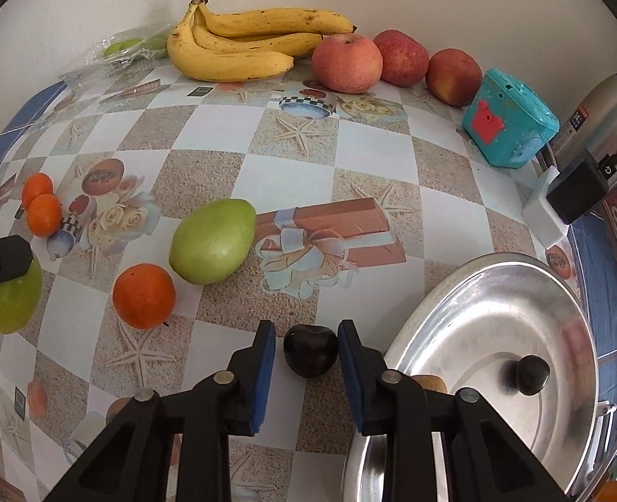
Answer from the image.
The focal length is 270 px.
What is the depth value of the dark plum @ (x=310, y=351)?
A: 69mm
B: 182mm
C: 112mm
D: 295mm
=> C
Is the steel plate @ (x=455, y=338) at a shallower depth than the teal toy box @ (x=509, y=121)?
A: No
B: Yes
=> B
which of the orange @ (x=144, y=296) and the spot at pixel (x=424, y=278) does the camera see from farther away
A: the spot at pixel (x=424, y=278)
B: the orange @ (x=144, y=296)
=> A
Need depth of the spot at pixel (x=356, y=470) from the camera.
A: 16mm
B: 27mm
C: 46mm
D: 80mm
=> D
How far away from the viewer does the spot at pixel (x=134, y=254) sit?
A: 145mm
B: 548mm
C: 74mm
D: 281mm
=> A
